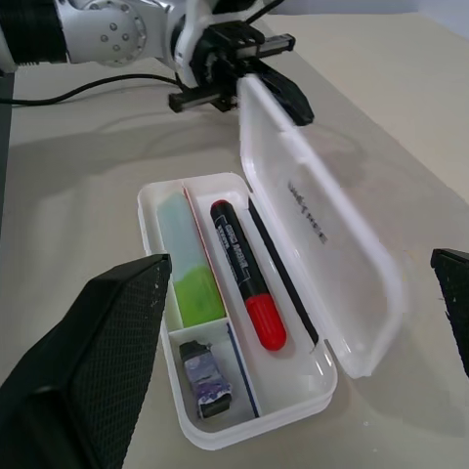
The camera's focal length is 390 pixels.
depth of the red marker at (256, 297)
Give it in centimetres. Around 23.9 cm
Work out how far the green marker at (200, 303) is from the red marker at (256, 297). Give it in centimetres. Around 3.4 cm
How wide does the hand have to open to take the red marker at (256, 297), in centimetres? Around 1.6 cm
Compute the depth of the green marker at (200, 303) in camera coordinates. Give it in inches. Around 9.0 in
